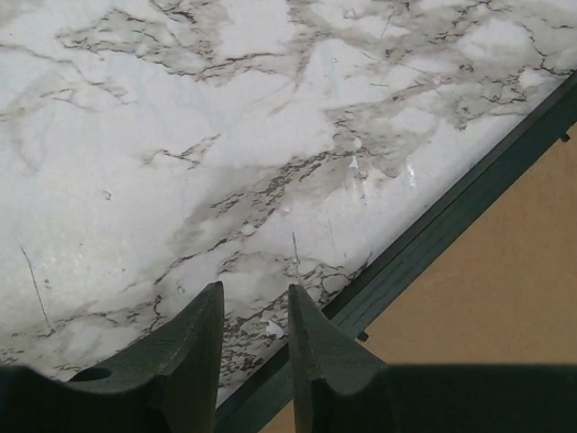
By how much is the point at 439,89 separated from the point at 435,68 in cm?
1.0

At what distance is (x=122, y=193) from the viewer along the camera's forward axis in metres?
0.179

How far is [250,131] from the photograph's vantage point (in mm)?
194

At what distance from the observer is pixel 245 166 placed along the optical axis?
0.634ft

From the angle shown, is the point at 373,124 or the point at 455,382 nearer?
the point at 455,382

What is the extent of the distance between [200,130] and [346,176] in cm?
7.0

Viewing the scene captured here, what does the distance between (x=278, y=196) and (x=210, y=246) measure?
0.125ft

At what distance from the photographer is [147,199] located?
182 millimetres

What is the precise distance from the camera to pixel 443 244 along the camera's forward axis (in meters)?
0.205

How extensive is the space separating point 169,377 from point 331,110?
0.160m

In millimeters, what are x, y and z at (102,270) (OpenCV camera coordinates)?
(-77, 23, 176)

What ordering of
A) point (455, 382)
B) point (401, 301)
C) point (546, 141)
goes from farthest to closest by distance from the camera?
point (546, 141) → point (401, 301) → point (455, 382)

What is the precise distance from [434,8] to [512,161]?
85 mm

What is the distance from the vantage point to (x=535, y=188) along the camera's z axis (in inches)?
8.73

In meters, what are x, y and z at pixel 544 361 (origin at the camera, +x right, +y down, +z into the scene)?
(0.133, 0.075, 0.222)

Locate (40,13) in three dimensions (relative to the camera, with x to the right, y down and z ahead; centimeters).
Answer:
(-10.0, -8.2, 17.3)

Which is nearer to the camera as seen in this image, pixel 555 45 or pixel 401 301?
pixel 401 301

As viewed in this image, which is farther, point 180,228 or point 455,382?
point 180,228

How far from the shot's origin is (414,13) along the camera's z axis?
21.8cm

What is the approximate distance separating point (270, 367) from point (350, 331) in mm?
39

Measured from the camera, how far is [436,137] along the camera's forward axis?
8.61 inches

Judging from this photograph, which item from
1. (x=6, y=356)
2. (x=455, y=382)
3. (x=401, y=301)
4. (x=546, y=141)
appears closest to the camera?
(x=455, y=382)

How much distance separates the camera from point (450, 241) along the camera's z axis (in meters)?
0.206
